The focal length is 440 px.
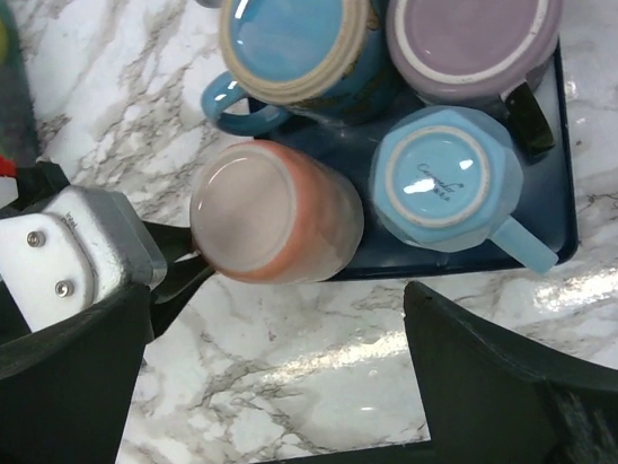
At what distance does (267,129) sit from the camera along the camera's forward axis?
0.332 m

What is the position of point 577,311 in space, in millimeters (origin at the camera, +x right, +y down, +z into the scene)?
(175, 52, 293)

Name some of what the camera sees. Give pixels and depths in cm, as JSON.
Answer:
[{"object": "tray", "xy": [561, 186], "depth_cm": 28.6}]

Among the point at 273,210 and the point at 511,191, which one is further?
the point at 273,210

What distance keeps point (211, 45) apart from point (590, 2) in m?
0.273

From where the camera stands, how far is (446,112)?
208 millimetres

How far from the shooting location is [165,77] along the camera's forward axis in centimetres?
39.3

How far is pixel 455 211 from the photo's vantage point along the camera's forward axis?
0.677 feet

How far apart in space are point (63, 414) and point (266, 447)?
344 millimetres

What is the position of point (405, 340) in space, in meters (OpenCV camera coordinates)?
(0.073, 0.082, 0.338)

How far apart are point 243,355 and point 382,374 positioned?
12.6 centimetres

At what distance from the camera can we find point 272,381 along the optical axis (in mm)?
386

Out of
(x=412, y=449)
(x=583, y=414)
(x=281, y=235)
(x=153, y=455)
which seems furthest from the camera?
(x=153, y=455)

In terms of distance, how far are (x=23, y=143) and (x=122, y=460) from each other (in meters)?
0.351

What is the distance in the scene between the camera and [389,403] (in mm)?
348

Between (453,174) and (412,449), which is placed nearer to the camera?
(453,174)

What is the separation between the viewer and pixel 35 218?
14.2 centimetres

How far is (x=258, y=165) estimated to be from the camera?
0.252 m
